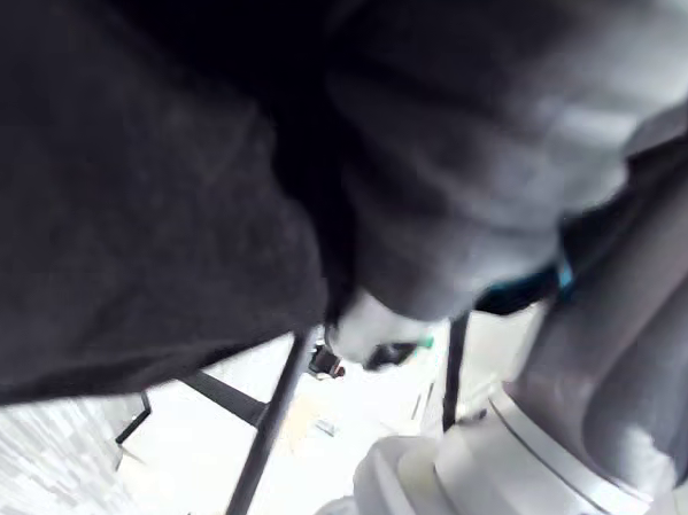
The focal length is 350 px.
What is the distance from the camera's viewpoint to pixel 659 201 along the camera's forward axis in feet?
0.307

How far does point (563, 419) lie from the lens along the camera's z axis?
0.104 metres

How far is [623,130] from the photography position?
7.5 centimetres

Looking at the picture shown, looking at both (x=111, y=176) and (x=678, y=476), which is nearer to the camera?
(x=111, y=176)

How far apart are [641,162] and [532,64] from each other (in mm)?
56

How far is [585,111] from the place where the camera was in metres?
0.070

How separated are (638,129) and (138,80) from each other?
10.7cm

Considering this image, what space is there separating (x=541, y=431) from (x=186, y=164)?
12.6 centimetres

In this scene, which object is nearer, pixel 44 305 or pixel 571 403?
pixel 44 305

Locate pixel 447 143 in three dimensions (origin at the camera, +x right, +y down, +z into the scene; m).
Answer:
(0.022, -0.025, 0.075)

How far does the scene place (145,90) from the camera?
67 mm

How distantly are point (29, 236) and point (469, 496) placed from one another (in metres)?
0.165

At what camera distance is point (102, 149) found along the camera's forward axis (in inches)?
2.65

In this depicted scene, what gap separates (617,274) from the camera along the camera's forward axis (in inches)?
3.80

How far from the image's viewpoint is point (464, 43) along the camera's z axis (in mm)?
66

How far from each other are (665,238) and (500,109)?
0.209 feet

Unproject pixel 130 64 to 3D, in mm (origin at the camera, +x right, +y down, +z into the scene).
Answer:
(-39, -35, 65)

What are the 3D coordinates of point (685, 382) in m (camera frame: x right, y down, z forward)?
(0.092, 0.034, 0.090)

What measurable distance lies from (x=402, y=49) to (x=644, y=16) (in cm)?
4.3

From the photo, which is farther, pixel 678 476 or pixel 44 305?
pixel 678 476

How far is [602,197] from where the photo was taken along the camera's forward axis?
0.090m
